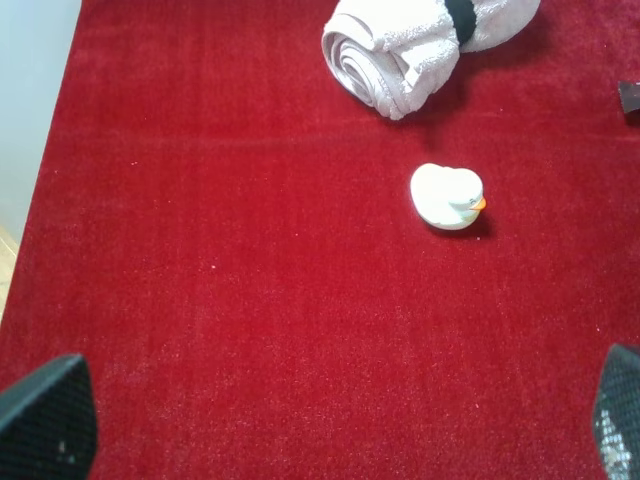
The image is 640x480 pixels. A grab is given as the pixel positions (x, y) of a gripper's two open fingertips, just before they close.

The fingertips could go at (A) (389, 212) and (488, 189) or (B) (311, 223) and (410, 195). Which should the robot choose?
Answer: A

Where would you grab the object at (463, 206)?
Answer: [[393, 189], [496, 218]]

